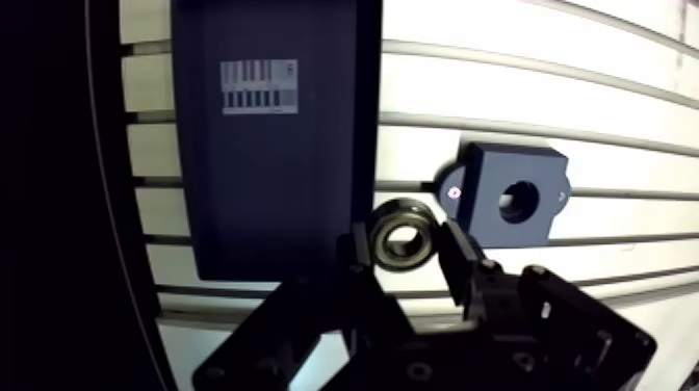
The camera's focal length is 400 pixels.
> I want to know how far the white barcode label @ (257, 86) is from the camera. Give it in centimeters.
About 24.7 cm from the camera.
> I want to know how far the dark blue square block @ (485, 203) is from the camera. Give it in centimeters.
About 26.9 cm from the camera.
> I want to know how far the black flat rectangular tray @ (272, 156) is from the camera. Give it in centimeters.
About 26.7 cm from the camera.
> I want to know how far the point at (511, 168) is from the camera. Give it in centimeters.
About 25.9 cm from the camera.
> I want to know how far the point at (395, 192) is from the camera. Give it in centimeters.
About 29.1 cm from the camera.
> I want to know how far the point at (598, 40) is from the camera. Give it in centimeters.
About 24.4 cm from the camera.
